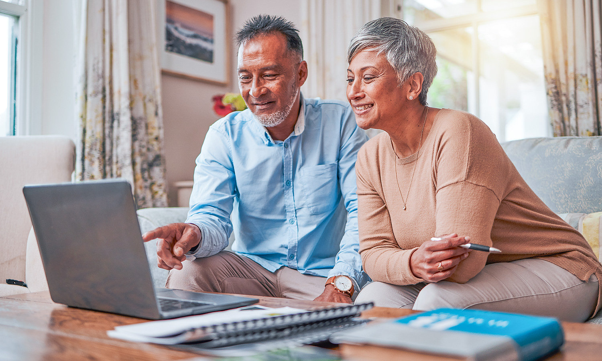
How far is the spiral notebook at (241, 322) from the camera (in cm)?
59.2
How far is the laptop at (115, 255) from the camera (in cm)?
76.3
